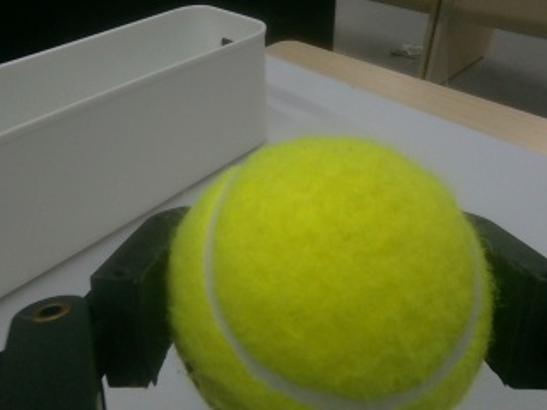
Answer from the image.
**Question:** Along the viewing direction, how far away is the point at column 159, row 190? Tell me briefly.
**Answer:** Approximately 26.0 cm.

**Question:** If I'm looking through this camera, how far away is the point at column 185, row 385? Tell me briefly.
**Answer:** Somewhere near 18.1 cm.

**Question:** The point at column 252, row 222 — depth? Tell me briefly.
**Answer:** 6.5 cm.

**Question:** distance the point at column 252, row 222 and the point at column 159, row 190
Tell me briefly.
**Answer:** Approximately 21.0 cm.

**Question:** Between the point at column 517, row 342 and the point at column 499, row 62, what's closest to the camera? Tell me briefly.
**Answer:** The point at column 517, row 342 is nearer the lens.

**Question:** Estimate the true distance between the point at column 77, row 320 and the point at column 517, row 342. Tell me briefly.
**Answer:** 7.9 cm

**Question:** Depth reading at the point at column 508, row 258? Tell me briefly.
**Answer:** Somewhere near 7.2 cm.

